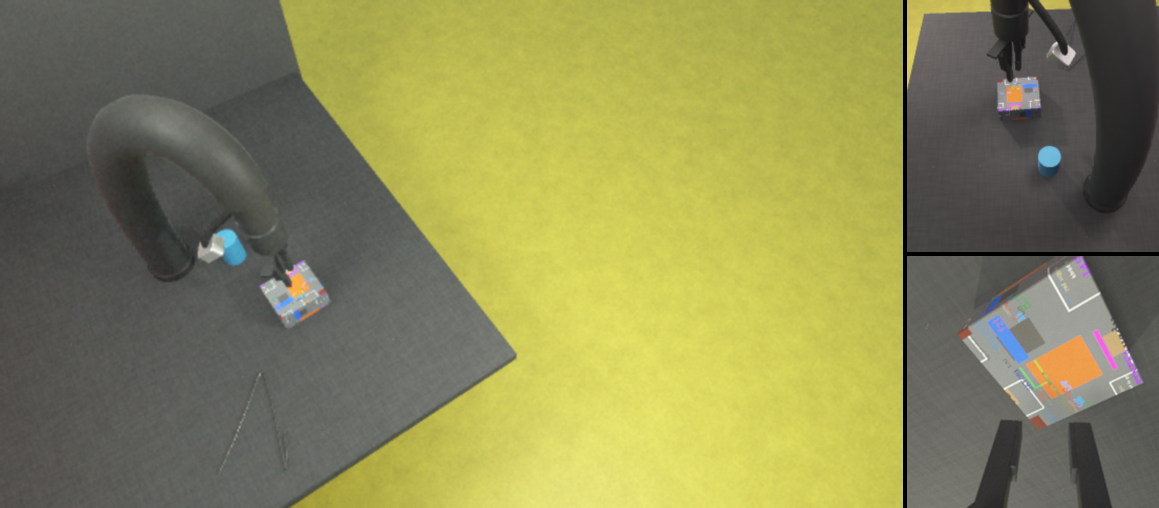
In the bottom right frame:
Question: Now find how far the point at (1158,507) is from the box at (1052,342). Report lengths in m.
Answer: about 0.303m

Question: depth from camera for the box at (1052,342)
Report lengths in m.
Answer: about 0.172m

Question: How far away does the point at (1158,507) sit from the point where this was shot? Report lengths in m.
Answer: about 0.347m

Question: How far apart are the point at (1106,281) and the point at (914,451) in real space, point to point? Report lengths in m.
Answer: about 0.264m

